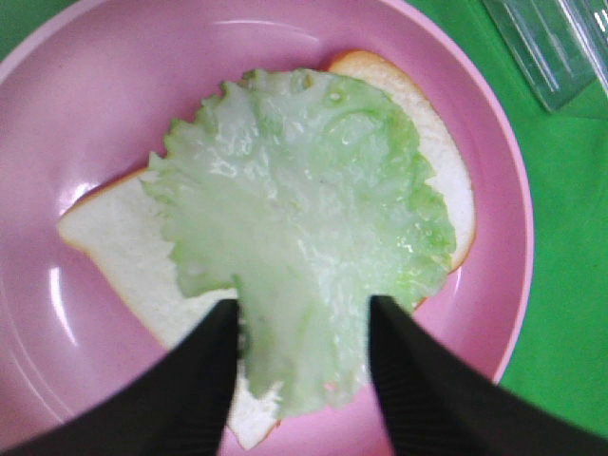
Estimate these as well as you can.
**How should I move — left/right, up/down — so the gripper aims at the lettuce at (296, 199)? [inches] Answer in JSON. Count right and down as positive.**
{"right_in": 0.0, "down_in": -0.7}

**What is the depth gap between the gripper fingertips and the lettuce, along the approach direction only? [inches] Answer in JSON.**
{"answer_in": 1.9}

